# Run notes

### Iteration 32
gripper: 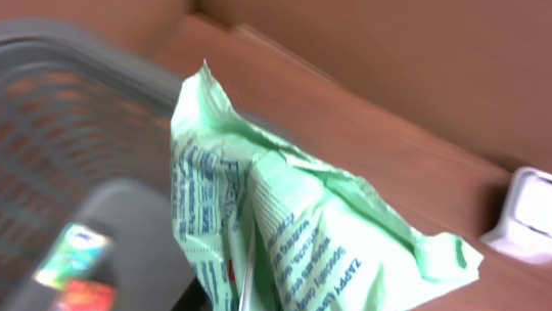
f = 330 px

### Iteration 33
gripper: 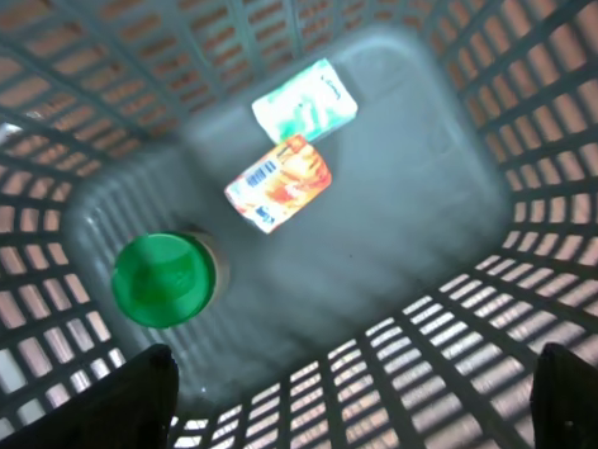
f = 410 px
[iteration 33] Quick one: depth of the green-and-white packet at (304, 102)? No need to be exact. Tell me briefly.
Somewhere near 339 mm.
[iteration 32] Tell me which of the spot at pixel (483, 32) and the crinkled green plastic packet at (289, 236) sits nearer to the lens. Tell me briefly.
The crinkled green plastic packet at (289, 236), it seems.

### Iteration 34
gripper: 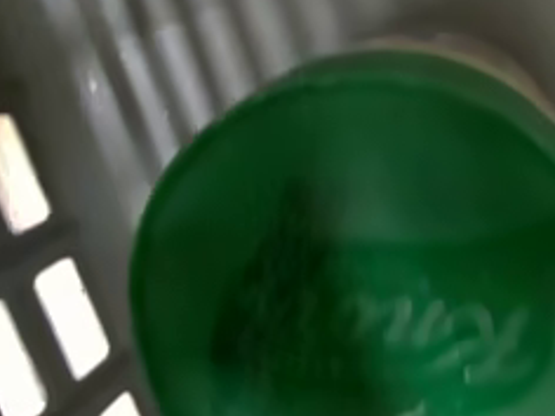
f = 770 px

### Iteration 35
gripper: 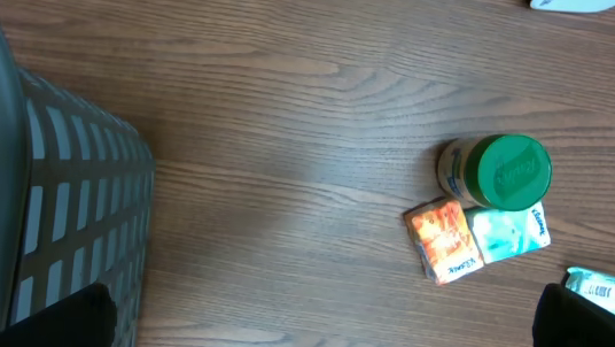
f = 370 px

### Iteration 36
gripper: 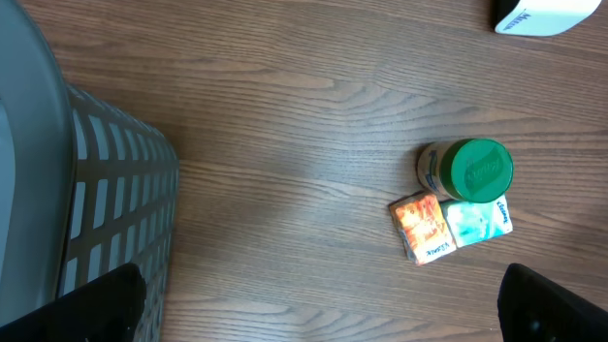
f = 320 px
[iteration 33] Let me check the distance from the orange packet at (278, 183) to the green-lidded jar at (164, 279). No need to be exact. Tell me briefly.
Just about 107 mm.
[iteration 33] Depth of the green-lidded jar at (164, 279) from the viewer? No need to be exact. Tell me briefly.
285 mm, roughly.

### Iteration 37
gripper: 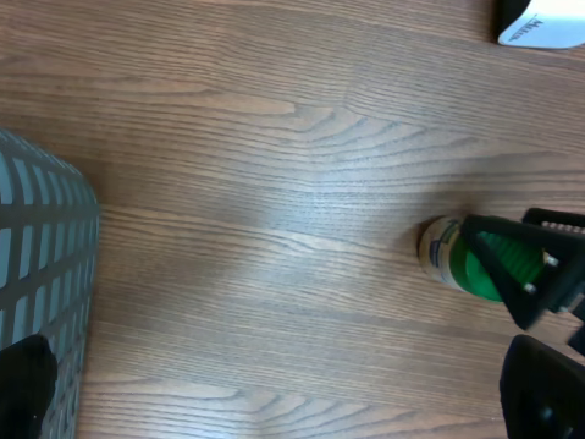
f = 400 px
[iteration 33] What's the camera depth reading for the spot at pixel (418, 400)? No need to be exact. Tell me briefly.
Approximately 221 mm.
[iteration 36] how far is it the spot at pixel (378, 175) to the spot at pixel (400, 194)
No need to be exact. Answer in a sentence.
My estimate is 37 mm.
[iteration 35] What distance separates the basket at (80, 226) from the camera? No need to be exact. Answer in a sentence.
The camera is 188 mm from the basket at (80, 226).
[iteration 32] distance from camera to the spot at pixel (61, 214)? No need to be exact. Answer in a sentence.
Its depth is about 411 mm.
